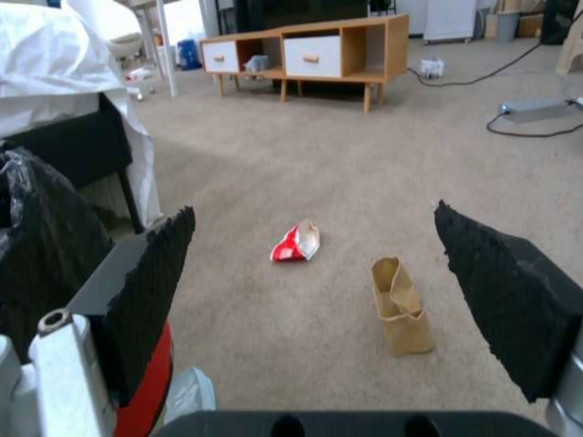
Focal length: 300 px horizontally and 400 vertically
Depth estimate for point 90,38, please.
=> Approximately 85.1cm.
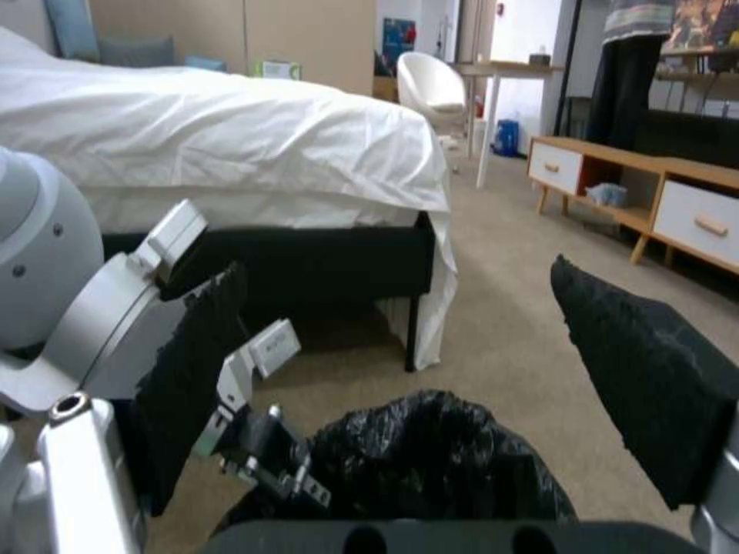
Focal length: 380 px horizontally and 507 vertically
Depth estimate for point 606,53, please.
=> Approximately 257.8cm.
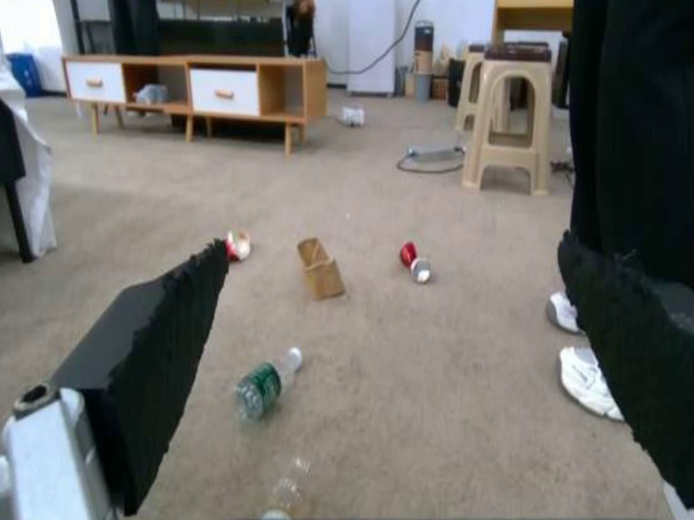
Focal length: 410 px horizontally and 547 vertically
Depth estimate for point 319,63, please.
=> Approximately 239.7cm.
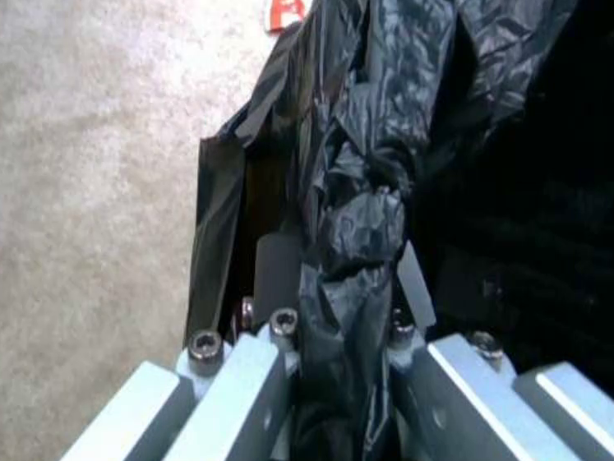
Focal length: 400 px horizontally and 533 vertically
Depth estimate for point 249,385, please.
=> Approximately 7.8cm.
